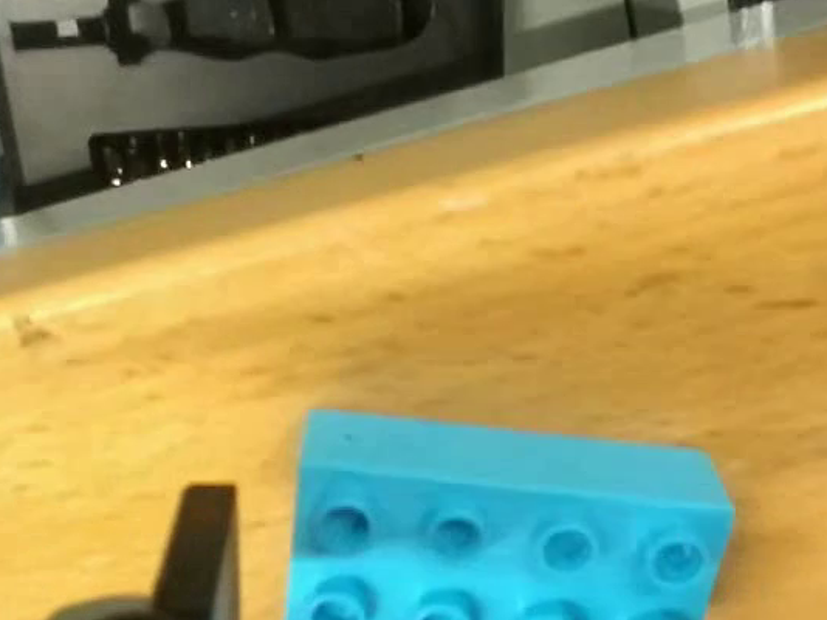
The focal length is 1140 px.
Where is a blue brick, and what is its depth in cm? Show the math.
Position in the image: (507, 546)
Endpoints: (295, 523), (717, 568)
Apparent size = √((717 − 295)² + (568 − 523)²) = 424 px
Actual size ≈ 6.5 cm
Distance = focal length × actual size ÷ apparent size = 1140 × 6.5 ÷ 424 = 17.5 cm
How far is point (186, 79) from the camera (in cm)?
27.9
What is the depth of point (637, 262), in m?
0.171
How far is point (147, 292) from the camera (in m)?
0.176
